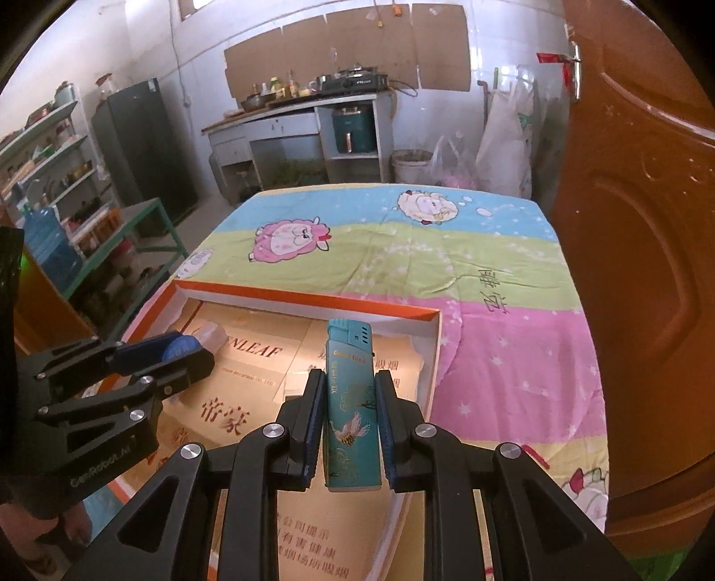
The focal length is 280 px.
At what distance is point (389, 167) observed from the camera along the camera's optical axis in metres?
1.49

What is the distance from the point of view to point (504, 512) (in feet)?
0.16

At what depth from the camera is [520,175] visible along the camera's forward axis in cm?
93.6

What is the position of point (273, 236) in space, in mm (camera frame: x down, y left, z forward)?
(-99, 112, 372)

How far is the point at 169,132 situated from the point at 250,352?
9.137 feet

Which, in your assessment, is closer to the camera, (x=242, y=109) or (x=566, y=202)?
(x=566, y=202)

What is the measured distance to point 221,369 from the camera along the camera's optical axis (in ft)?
0.73

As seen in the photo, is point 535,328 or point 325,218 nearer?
point 535,328

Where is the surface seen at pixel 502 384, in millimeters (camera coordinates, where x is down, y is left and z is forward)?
(60, -115, 183)

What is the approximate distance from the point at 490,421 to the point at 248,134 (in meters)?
1.83

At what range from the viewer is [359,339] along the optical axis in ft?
0.44

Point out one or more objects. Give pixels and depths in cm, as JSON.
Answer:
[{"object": "teal lighter", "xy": [349, 402], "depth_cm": 11.4}]

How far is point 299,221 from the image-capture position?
15.37 inches

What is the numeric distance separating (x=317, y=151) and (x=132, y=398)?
1862mm

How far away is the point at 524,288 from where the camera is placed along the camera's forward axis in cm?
24.3

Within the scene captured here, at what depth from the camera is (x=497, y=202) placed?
369mm

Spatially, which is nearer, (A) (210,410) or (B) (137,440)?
(B) (137,440)

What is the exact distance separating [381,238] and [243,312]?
18.0 centimetres
